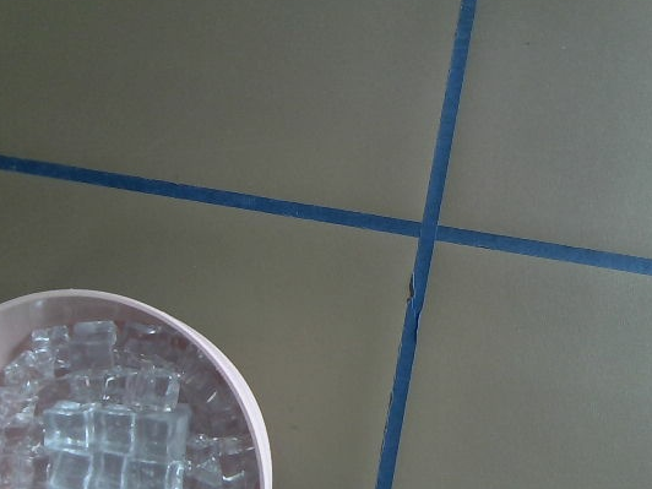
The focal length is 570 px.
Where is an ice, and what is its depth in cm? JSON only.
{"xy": [68, 422], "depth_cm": 31.5}
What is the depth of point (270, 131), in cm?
38.1
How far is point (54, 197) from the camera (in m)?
0.39
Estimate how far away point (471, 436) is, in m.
0.36
